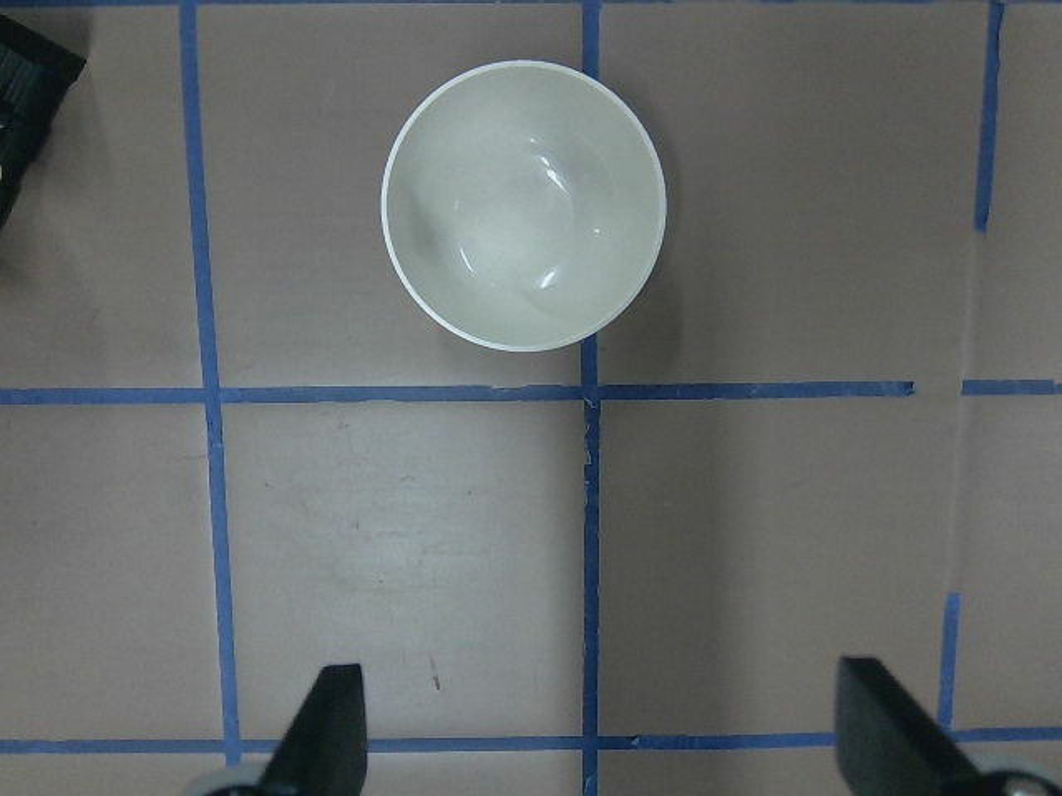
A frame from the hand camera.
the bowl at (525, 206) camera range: 47.6 cm
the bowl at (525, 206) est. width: 15.0 cm
